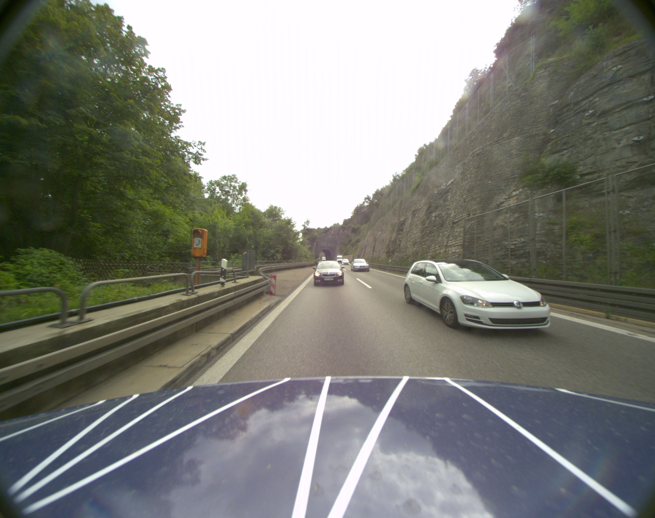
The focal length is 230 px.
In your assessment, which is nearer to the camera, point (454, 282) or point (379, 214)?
point (454, 282)

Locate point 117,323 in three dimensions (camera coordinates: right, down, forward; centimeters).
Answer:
(-275, 80, 299)

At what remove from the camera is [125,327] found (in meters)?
2.89

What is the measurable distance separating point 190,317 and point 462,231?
15.4 m

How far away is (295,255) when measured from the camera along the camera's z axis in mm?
45819

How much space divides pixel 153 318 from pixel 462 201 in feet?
57.3

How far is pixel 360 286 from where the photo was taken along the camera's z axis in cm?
1335

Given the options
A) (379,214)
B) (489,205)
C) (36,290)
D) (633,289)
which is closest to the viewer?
(36,290)

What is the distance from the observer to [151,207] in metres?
14.6

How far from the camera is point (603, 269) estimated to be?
757cm

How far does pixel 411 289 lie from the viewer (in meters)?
7.04

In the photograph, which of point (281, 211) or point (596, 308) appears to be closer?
point (596, 308)

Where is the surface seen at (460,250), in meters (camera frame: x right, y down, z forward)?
(8.11, -0.67, 14.14)

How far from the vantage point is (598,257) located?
9.23 metres

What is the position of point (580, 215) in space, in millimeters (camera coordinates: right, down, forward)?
(11445, -2110, 10480)

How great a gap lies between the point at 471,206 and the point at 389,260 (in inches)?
467

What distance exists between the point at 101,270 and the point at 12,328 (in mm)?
5963

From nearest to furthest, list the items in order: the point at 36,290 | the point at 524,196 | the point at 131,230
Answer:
the point at 36,290 → the point at 131,230 → the point at 524,196

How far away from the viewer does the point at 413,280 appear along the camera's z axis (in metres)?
7.11

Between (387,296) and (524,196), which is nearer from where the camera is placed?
(387,296)

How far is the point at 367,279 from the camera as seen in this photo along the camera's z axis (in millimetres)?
17574

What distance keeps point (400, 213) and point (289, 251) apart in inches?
752

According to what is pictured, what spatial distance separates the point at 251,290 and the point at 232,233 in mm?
17680
